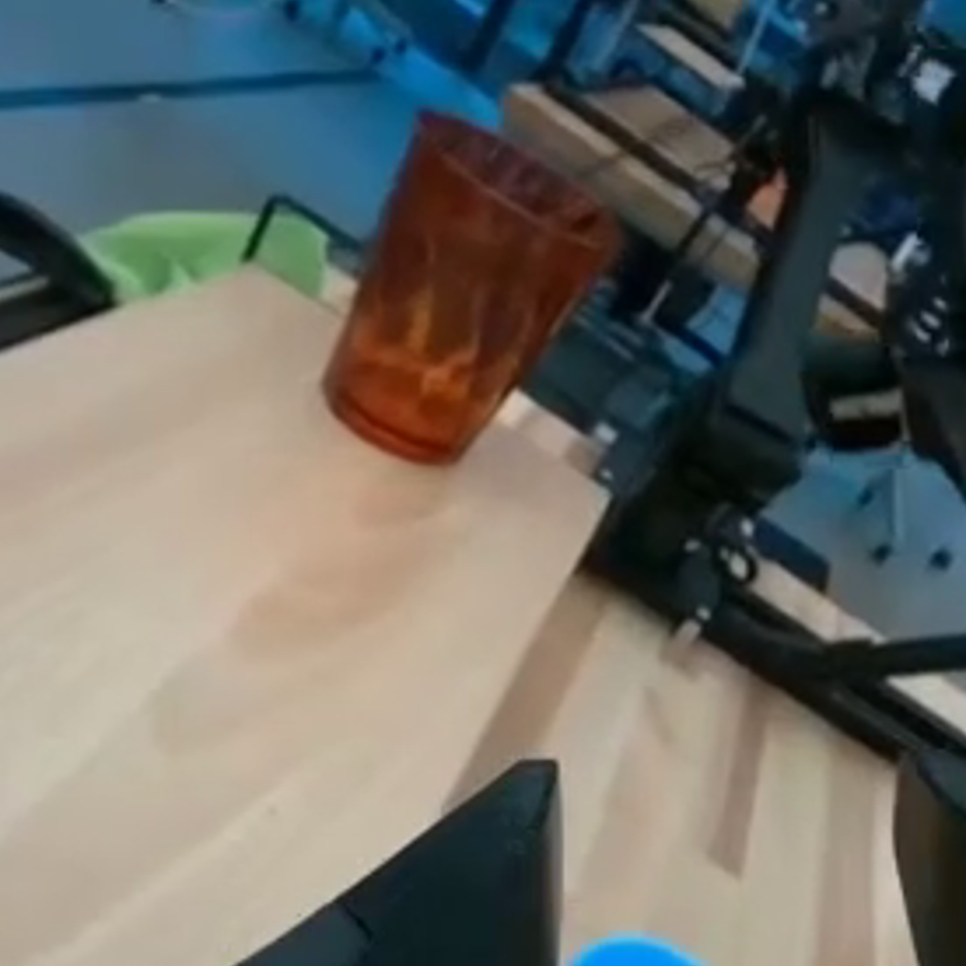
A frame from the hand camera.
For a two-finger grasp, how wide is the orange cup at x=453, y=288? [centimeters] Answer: approx. 7.1 cm
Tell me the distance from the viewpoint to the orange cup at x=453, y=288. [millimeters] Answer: approx. 417 mm
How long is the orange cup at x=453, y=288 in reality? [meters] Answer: approx. 0.134 m
